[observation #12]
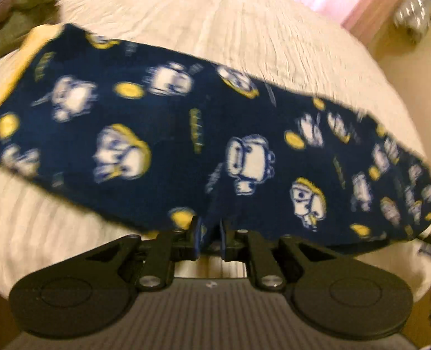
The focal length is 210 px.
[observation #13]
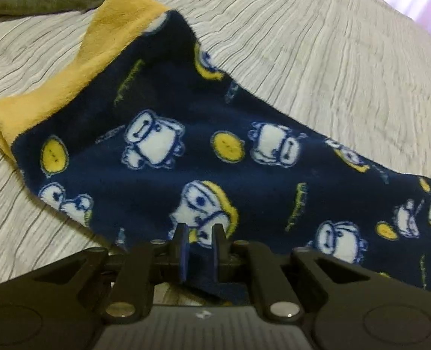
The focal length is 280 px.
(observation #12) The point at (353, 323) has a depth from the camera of 3.5 centimeters.
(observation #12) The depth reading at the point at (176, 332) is 4.1 centimeters.
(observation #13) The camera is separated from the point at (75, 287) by 6.6 centimeters.
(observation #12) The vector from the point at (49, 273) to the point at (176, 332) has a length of 5.0 centimeters.
